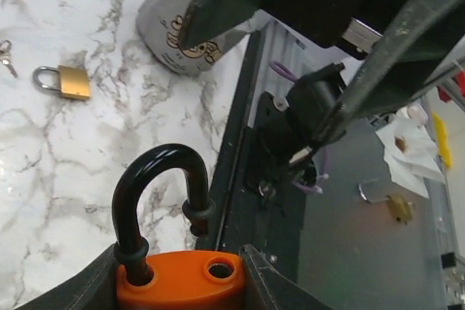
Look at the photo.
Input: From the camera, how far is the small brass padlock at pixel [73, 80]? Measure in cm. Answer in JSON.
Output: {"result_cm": 41.2}
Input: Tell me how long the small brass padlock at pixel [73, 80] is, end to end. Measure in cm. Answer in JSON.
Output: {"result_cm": 5.8}
